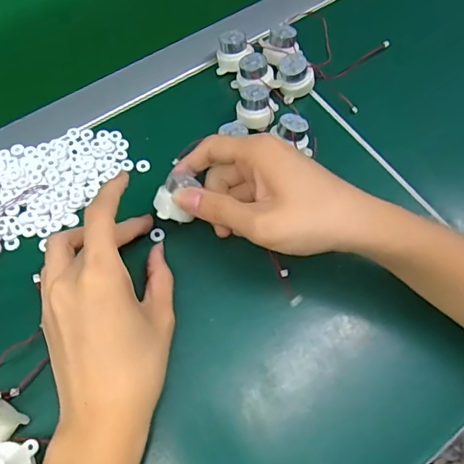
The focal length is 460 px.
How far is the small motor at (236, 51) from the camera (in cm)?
41.1
